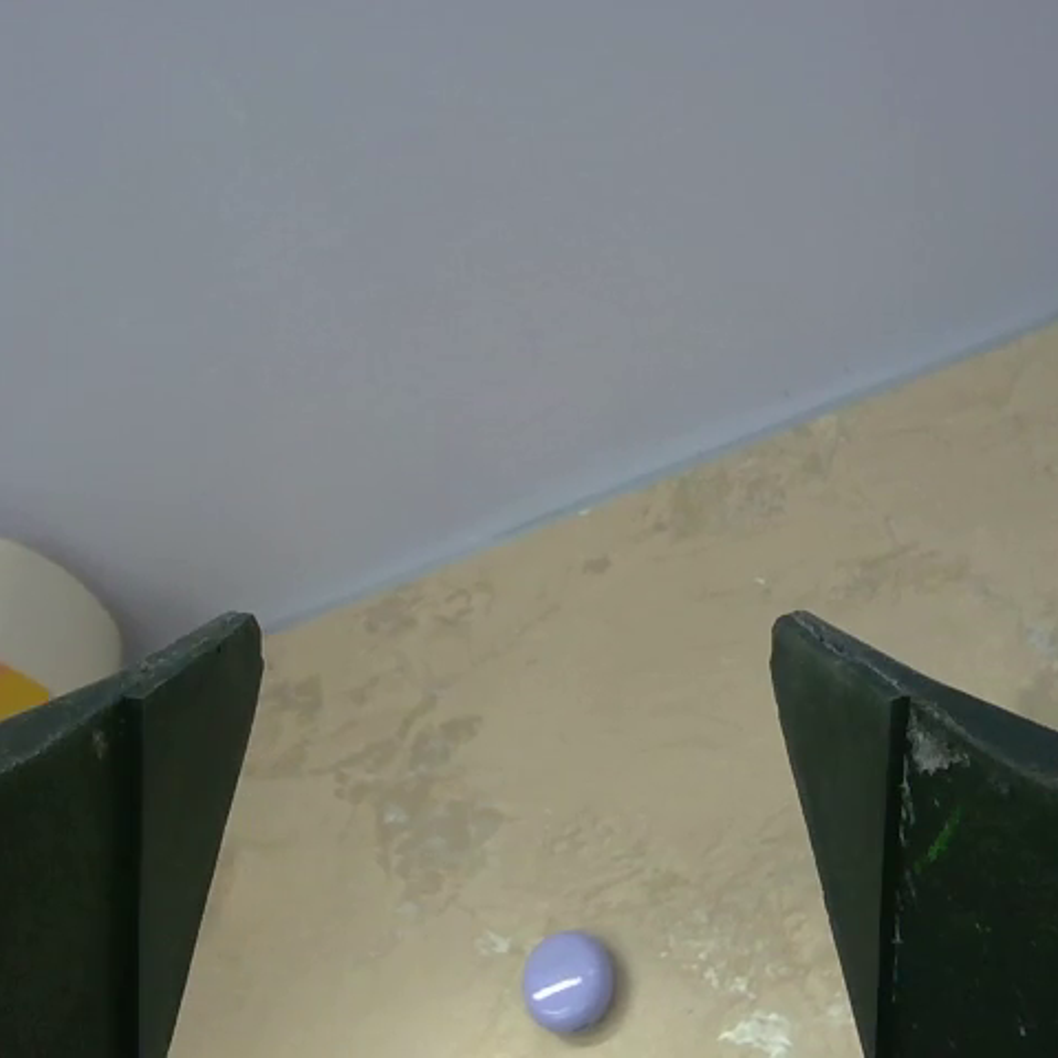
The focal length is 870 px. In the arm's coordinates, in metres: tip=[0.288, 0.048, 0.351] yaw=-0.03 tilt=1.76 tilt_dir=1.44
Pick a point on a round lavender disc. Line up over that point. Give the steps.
Round lavender disc: at (569, 981)
Where the gripper would land: below the image
Gap right in the image: about -0.142 m
Gap up in the image: about 0.093 m
Image right, in the arm's axes = (cos(yaw), sin(yaw)) = (cos(-0.03), sin(-0.03)) = (1.000, -0.030)
Image up, in the arm's axes = (-sin(yaw), cos(yaw)) = (0.030, 1.000)
Move = gap right * image right + gap up * image up = -0.142 * (1.000, -0.030) + 0.093 * (0.030, 1.000) = (-0.139, 0.097) m
New position = tip + move = (0.288, 0.048) + (-0.139, 0.097) = (0.149, 0.145) m
Distance to move = sqrt((-0.139)^2 + 0.097^2) = 0.169 m
Lined up already (within 0.02 m)? 0.169 >= 0.02, so no
